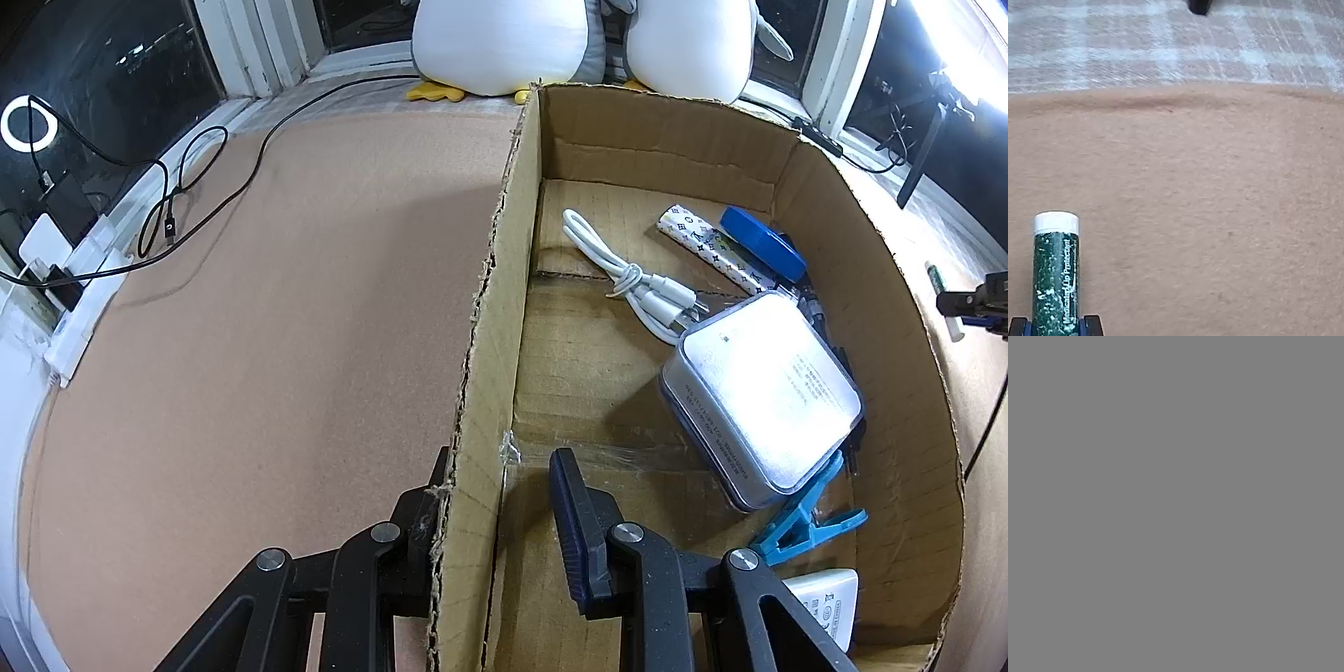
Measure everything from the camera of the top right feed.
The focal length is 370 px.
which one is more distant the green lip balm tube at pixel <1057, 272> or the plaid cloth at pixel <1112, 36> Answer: plaid cloth
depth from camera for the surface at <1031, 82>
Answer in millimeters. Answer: 182
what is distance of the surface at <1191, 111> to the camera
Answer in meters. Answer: 0.177
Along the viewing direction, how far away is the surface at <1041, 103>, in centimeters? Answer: 17.3
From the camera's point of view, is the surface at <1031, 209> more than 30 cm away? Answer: No
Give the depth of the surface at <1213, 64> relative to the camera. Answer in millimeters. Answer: 195
